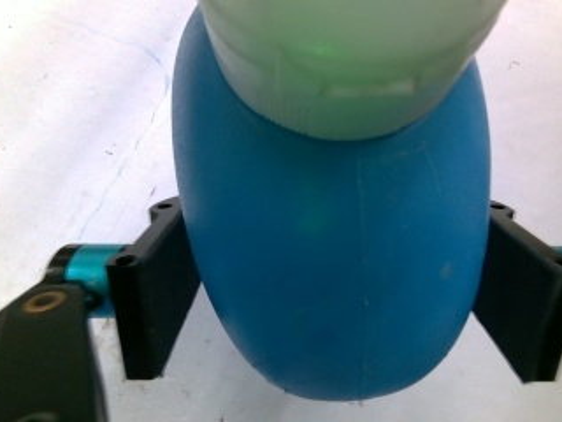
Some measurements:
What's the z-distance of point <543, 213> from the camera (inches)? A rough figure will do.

9 inches

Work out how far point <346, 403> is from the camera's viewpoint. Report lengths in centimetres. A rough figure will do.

19 centimetres

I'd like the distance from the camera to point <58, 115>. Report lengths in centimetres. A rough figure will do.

25 centimetres

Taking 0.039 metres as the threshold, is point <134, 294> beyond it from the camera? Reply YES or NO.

YES

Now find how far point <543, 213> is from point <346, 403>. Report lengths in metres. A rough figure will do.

0.16 metres

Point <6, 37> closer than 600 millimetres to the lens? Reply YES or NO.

YES

